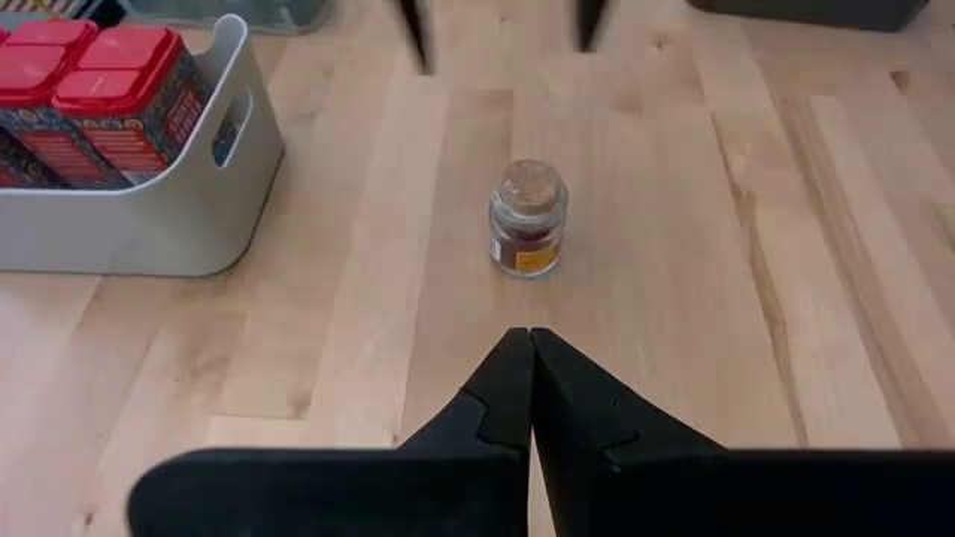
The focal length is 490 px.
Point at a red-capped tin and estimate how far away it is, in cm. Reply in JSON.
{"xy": [135, 94], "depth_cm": 23.7}
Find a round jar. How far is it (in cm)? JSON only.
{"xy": [528, 196], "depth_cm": 22.9}
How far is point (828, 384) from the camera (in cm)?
23.6
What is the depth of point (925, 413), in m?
0.23
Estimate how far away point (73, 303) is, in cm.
26.8
